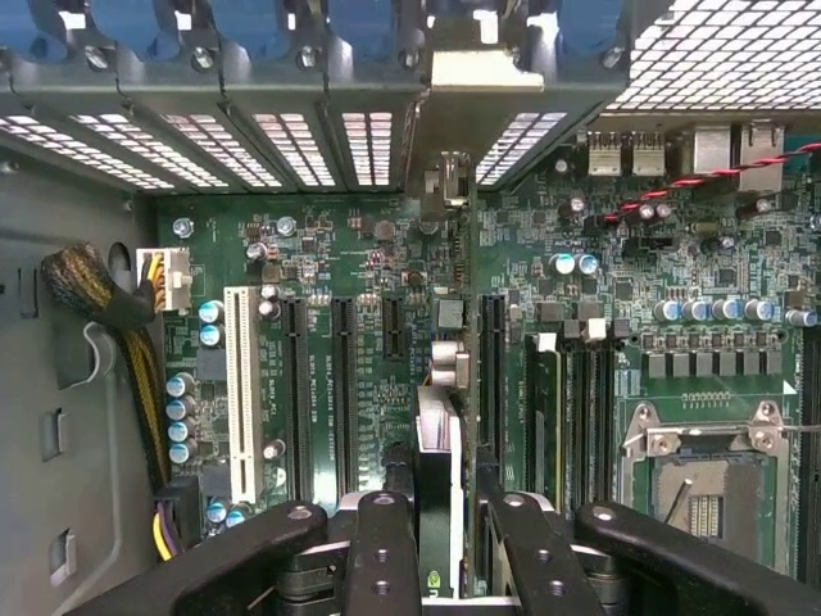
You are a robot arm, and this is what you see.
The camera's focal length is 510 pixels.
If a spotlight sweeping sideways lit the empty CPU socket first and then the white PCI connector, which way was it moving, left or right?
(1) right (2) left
2
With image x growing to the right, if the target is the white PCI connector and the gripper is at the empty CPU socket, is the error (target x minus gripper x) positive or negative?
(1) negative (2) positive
1
